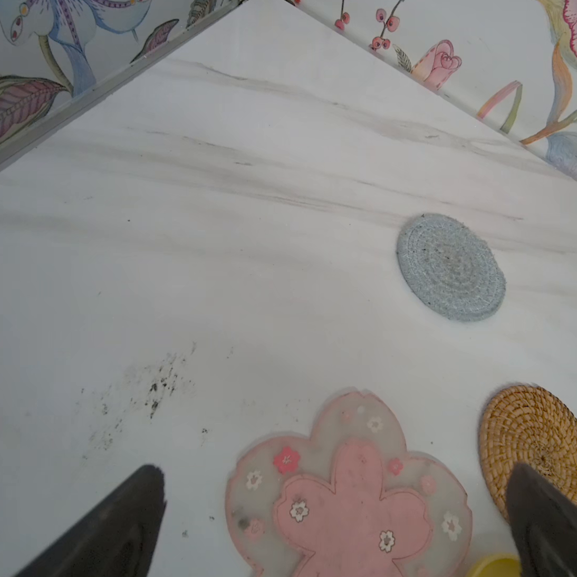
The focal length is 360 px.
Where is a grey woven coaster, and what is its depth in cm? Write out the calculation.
Pixel: (451, 272)
Edge pixels: (403, 229), (497, 309)
Apparent span = √((497 - 403)² + (309 - 229)²) = 123 px
Physical span ≈ 10.9 cm
Depth = focal length × physical span / apparent span = 360 × 10.9 / 123 = 31.9 cm
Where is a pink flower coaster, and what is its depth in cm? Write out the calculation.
Pixel: (349, 516)
Edge pixels: (226, 500), (465, 500)
Apparent span = 465 - 226 = 239 px
Physical span ≈ 15.5 cm
Depth = focal length × physical span / apparent span = 360 × 15.5 / 239 = 23.3 cm
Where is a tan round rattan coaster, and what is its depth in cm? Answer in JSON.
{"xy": [532, 430], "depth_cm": 27.5}
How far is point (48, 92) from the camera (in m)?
0.33
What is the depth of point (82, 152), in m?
0.27
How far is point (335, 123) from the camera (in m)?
0.38
